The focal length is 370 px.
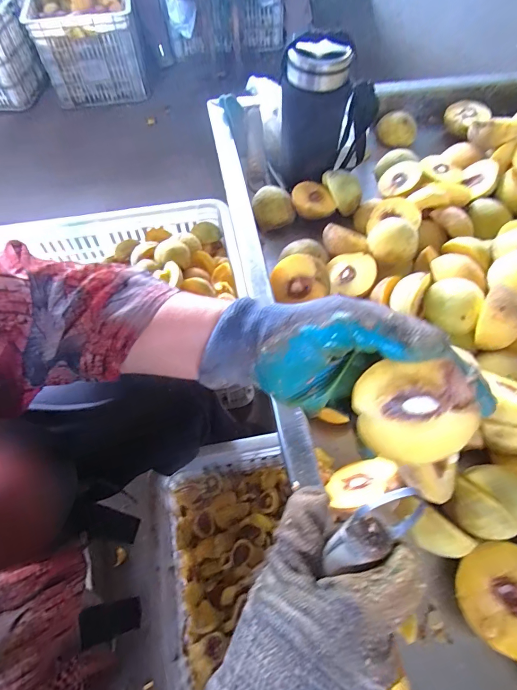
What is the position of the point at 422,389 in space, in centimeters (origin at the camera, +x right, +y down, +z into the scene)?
(8.9, 2.4, 20.1)

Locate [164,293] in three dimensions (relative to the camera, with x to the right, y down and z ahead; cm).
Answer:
(-6.6, -3.6, 25.8)

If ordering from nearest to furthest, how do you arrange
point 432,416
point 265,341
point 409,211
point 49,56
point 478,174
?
point 432,416 < point 265,341 < point 409,211 < point 478,174 < point 49,56

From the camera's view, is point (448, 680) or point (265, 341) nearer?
point (265, 341)

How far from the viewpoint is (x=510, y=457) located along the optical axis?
33.9 cm

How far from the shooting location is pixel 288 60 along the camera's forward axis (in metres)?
0.43

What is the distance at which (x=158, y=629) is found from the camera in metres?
0.40

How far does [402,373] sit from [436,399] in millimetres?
22

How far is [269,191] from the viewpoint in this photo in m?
0.51

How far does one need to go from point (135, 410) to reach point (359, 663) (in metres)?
0.27

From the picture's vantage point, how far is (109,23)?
4.051 ft

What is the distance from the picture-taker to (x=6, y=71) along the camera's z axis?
129.8cm

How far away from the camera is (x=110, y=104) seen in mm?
1438

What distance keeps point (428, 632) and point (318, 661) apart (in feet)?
0.68

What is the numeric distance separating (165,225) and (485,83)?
0.65 m

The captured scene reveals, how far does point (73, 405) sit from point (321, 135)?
45.8cm

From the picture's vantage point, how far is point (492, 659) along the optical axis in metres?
0.32

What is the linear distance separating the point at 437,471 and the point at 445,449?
110mm

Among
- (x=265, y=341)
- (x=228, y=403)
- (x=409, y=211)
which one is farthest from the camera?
(x=228, y=403)

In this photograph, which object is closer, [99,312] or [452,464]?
[99,312]

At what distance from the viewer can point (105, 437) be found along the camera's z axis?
35.9 cm

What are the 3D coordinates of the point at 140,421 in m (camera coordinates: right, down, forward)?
(-0.118, 0.076, 0.366)

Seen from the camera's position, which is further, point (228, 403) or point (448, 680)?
point (228, 403)
